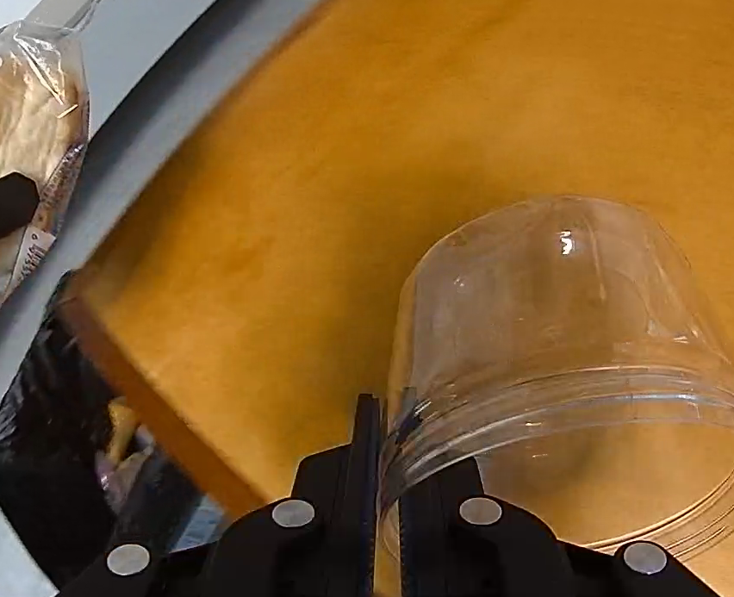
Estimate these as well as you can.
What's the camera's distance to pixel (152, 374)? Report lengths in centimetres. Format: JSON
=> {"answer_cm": 22.9}
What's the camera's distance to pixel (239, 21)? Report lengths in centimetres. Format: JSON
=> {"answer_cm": 107.9}
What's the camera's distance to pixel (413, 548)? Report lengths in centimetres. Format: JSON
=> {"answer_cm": 7.7}
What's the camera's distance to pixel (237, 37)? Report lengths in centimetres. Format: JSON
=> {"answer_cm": 105.3}
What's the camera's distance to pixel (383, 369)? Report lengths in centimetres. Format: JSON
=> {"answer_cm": 19.7}
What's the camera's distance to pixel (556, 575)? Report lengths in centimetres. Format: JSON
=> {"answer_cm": 6.3}
